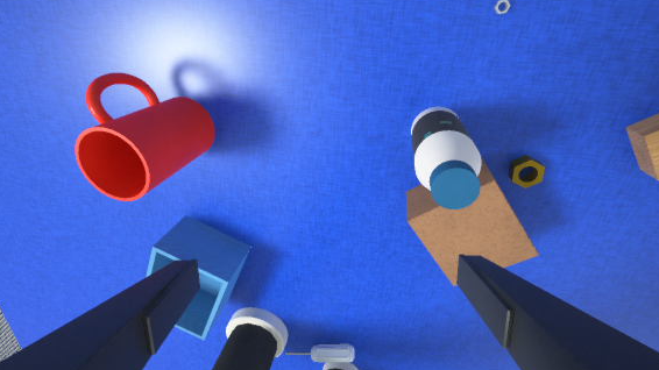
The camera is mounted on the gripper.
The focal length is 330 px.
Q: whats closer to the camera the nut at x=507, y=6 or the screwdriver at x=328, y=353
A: The nut.
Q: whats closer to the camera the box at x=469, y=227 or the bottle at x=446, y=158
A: The bottle.
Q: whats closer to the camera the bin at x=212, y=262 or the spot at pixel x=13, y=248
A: The bin at x=212, y=262.
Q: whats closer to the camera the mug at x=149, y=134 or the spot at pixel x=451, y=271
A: The mug at x=149, y=134.
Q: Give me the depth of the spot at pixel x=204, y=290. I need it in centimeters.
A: Roughly 48.0 cm.
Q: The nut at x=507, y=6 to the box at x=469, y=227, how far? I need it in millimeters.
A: Roughly 183 mm.
